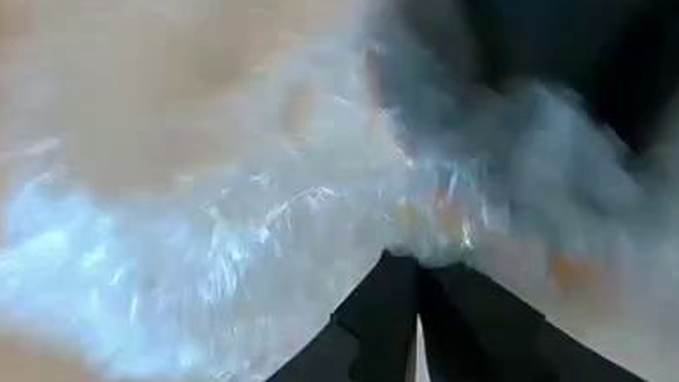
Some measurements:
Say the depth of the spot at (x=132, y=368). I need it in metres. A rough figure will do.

0.18 m

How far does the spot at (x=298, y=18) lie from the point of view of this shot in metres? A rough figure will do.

0.26 m

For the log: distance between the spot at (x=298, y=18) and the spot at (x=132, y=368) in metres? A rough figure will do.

0.16 m

